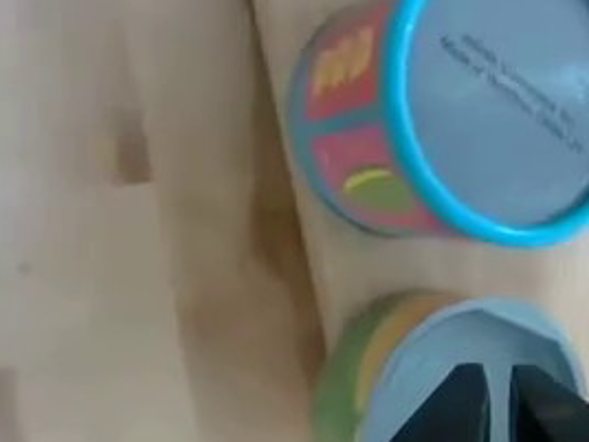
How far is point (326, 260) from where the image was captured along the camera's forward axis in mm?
190

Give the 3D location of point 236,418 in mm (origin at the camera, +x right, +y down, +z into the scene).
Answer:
(-18, 62, 228)

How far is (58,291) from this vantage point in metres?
0.214

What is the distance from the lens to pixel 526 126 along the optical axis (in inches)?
5.78

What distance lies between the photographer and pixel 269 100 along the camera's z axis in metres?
0.233

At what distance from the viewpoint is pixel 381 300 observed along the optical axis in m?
0.194

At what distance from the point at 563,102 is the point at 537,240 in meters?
0.031

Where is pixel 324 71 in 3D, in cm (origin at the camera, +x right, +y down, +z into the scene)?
(0.8, -3.4, 16.8)

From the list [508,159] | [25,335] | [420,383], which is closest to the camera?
[508,159]

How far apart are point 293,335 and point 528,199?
0.356 feet

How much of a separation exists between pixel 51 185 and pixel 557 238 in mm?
139

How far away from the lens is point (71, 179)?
216mm

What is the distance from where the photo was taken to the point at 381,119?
13.7cm

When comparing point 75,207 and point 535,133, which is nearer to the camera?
point 535,133

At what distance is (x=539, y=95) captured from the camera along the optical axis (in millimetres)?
148

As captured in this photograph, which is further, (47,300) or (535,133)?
(47,300)

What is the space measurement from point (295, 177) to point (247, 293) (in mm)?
52

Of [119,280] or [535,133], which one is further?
[119,280]

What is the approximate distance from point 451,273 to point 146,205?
91mm

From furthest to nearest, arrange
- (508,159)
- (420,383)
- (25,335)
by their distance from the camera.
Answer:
(25,335) → (420,383) → (508,159)

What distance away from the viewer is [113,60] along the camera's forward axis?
22.0 centimetres

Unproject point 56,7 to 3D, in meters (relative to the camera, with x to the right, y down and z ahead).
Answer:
(-0.062, -0.057, 0.216)
